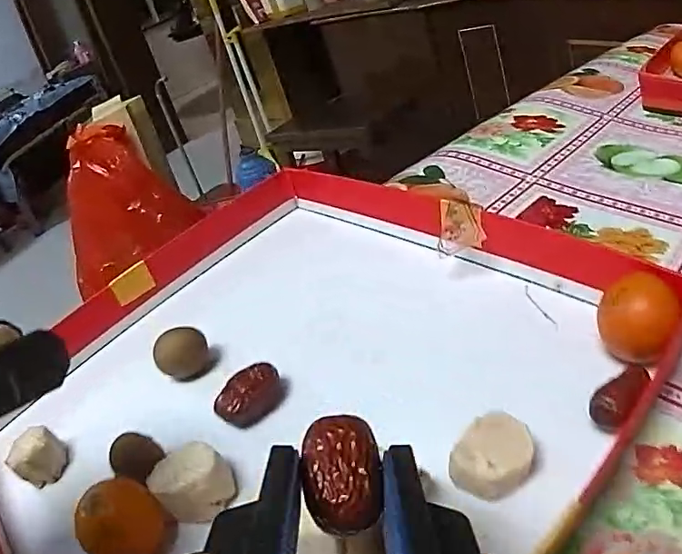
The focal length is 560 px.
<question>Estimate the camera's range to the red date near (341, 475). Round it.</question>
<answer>The depth is 4 in.</answer>
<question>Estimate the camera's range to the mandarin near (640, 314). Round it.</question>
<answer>The depth is 7 in.</answer>
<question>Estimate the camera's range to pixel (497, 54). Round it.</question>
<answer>The depth is 55 in.</answer>
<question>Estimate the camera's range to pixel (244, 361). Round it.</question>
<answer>The depth is 10 in.</answer>
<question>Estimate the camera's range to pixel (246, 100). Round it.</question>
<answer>The depth is 83 in.</answer>
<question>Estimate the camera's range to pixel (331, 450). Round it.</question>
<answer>The depth is 5 in.</answer>
